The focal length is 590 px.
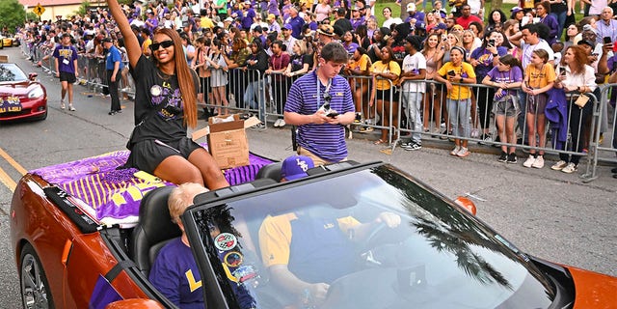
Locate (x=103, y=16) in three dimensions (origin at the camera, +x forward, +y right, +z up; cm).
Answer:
(3441, -1185, 794)

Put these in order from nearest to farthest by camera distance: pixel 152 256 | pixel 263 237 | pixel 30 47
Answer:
pixel 263 237
pixel 152 256
pixel 30 47

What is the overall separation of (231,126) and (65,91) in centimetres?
1149

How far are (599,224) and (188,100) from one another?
4.30 m

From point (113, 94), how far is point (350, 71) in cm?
672

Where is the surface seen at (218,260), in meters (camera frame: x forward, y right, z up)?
(2.47, -0.37, -0.44)

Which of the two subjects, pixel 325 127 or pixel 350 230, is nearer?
pixel 350 230

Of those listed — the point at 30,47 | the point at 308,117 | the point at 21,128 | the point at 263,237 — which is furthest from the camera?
the point at 30,47

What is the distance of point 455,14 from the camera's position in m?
14.1

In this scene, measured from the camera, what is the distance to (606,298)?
8.17 ft

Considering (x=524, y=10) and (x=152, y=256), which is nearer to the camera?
(x=152, y=256)

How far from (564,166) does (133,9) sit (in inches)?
1227

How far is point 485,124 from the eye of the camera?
901cm

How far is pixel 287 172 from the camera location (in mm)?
3705

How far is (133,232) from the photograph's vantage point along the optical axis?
3.40m

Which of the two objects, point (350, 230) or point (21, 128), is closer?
point (350, 230)

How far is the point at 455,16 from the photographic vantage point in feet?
45.0

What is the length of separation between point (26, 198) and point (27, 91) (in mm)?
9575

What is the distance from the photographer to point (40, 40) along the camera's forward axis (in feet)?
113

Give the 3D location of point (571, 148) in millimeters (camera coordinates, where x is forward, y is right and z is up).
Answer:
(8148, 3598, 86)

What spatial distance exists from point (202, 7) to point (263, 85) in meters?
15.4

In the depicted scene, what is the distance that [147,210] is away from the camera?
3.37 m

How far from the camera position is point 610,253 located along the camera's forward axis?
5.34m
